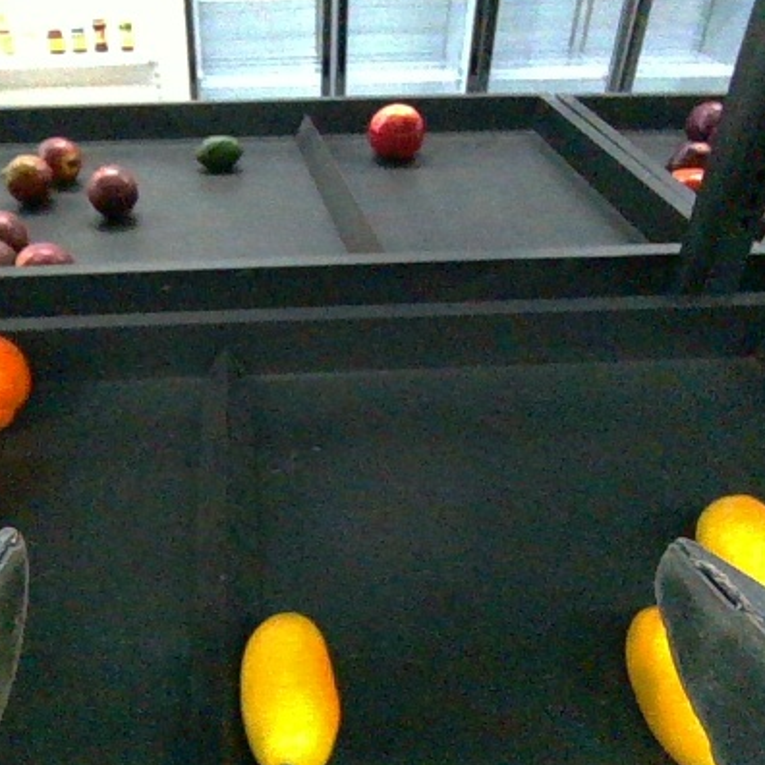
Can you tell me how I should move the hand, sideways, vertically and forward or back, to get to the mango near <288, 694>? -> Left by 0.2 centimetres, down by 32.7 centimetres and forward by 23.7 centimetres
